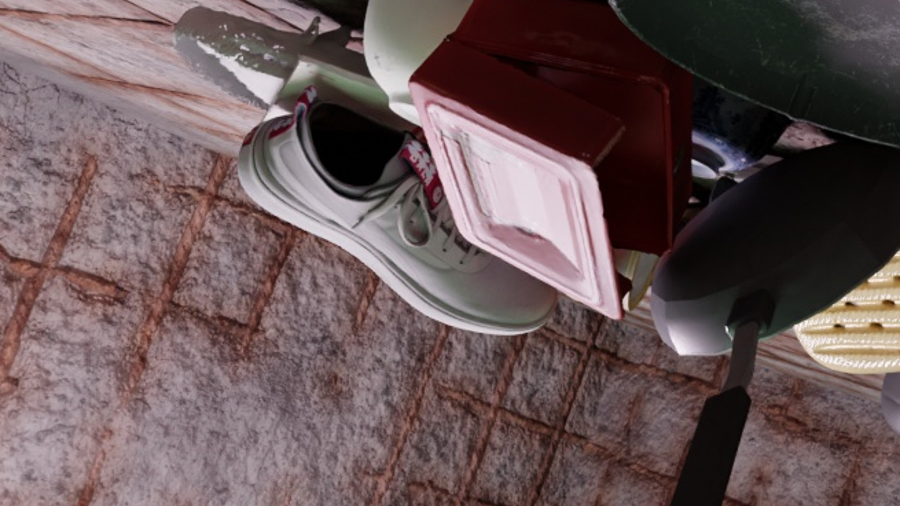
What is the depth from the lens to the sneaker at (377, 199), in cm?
92.1
